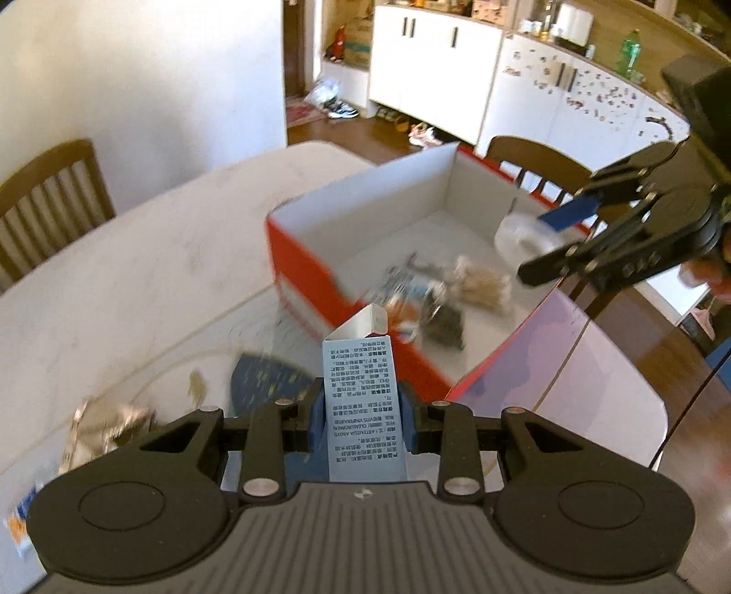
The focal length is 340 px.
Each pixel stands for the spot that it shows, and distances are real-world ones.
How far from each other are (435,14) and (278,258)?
2.133m

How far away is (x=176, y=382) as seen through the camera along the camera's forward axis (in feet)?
0.939

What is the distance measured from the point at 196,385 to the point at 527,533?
0.307 meters

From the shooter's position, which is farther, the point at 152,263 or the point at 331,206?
the point at 152,263

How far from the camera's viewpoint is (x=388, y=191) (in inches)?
14.31

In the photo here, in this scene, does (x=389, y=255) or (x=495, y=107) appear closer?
(x=389, y=255)

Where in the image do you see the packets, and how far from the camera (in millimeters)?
(439,293), 352 millimeters

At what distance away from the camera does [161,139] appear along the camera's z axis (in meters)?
0.886

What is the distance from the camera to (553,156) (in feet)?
2.015

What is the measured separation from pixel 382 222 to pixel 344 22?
270.0 centimetres

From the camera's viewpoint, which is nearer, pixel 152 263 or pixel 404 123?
pixel 152 263

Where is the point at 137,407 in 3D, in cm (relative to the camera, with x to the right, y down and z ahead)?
(-21.5, 9.9, 26.5)

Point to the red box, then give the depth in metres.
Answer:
[311, 293], 0.281 metres

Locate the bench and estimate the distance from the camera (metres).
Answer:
(137, 274), 0.362 metres

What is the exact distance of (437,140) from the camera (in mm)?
2118

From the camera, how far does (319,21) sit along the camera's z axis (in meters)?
2.050

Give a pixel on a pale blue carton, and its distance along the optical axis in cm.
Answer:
(363, 411), 12.5 cm

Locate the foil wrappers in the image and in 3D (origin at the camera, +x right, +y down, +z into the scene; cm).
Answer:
[105,425], at (-21.6, 10.3, 21.4)

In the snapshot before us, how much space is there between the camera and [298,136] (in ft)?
7.193

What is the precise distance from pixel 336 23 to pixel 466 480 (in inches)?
121.20

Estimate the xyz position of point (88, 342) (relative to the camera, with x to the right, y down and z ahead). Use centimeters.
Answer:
(-31.4, 4.4, 29.8)

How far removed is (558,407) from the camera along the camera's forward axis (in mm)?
293
